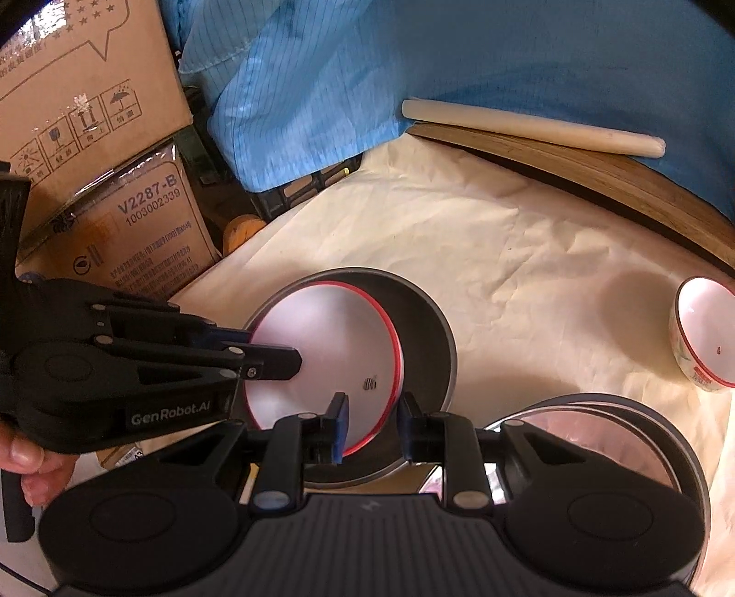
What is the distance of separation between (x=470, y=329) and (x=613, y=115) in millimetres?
229

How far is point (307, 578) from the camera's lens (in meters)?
0.037

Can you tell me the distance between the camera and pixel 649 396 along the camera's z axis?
0.158 metres

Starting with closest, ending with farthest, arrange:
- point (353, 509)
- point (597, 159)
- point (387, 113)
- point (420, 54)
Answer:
point (353, 509)
point (597, 159)
point (420, 54)
point (387, 113)

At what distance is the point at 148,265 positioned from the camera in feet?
0.779

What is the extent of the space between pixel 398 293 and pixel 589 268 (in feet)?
0.530

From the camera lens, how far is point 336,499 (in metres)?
0.056

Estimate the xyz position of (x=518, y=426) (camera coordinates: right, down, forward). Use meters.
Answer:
(0.041, 0.030, 0.084)

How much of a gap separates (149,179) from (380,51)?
0.710 ft

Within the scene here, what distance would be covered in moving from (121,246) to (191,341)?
0.454ft

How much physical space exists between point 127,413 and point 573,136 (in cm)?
31.2

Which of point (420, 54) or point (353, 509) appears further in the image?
point (420, 54)

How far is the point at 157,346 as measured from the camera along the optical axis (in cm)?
11.4

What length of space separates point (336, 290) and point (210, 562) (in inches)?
5.29

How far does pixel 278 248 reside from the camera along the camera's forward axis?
26.7 cm

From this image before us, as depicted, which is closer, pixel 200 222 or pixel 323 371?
pixel 323 371

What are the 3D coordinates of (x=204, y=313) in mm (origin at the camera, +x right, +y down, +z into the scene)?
(-128, -3, 238)

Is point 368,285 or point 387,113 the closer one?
point 368,285

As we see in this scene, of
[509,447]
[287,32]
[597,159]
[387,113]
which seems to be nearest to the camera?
[509,447]

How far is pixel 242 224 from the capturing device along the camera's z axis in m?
0.266

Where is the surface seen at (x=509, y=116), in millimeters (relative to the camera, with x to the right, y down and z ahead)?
(112, -163, 224)

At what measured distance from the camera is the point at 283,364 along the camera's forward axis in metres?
0.165

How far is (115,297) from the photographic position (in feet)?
0.471
